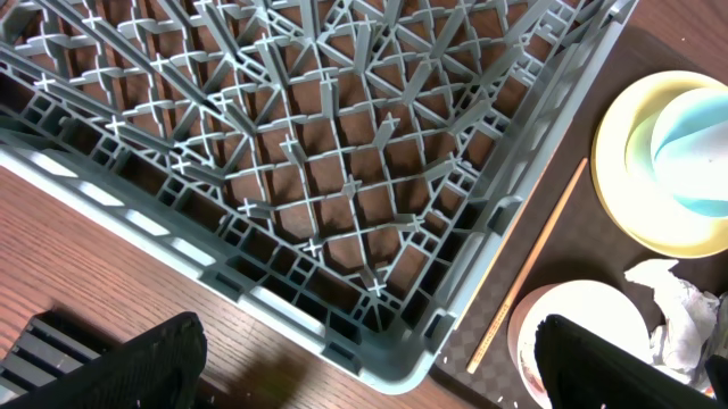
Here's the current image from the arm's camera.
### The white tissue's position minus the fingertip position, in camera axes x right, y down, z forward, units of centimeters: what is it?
(31.5, 6.5, 26.1)

